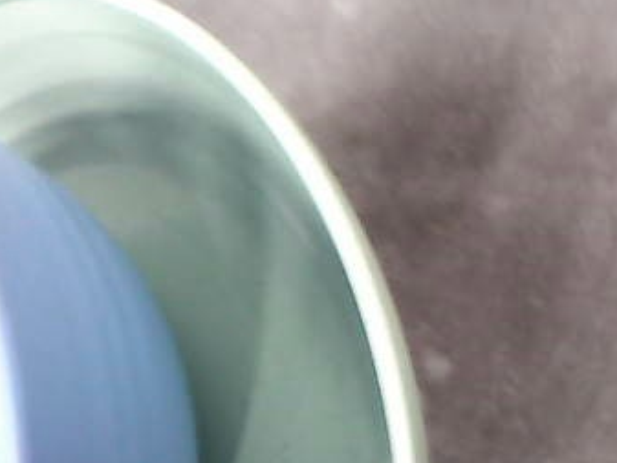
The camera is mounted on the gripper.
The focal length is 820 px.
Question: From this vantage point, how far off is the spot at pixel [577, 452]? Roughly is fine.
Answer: About 8 inches.

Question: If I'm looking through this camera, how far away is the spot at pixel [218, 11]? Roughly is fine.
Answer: About 14 inches.

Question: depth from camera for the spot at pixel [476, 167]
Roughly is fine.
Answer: About 10 inches.

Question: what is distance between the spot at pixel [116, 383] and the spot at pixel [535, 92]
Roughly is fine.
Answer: About 7 inches.

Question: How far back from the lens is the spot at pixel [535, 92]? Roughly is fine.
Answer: About 10 inches.

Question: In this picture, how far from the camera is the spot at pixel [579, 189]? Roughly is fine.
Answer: About 9 inches.

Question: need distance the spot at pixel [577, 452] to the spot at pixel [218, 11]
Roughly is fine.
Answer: About 9 inches.

